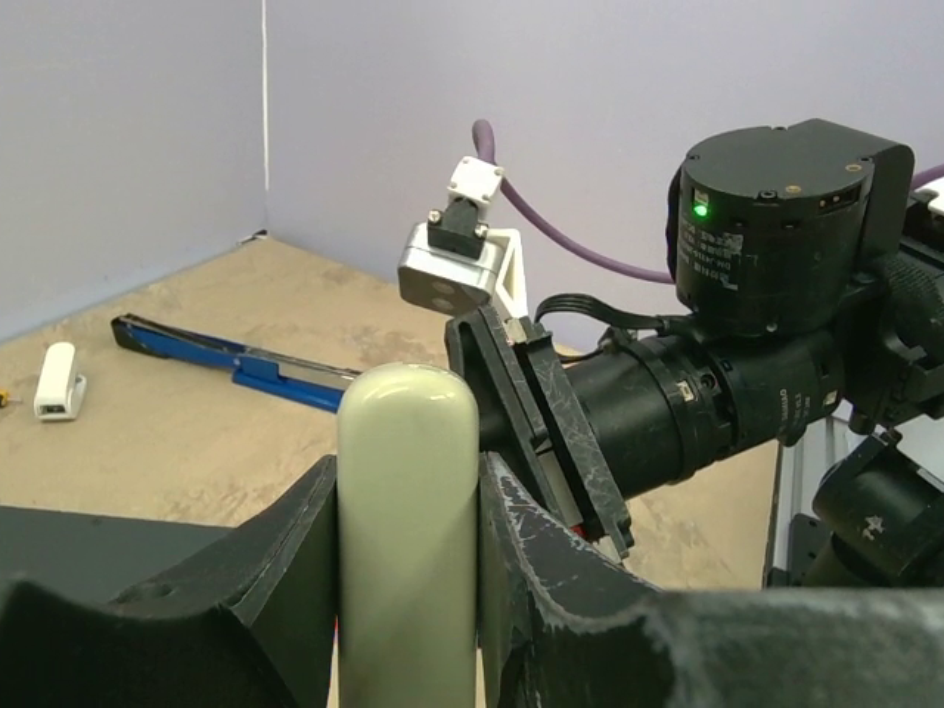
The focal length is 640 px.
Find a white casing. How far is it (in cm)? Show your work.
Location: (62, 382)
Endpoints: (52, 420), (72, 346)
Size in the image = √((72 - 52)² + (420 - 346)²) = 77 px
True size ≈ 6.5 cm
Depth = focal length × true size / size in the image = 640 × 6.5 / 77 = 54.0 cm
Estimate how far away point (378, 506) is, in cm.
11.6
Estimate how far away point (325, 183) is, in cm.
86.2
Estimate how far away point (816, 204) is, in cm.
18.5
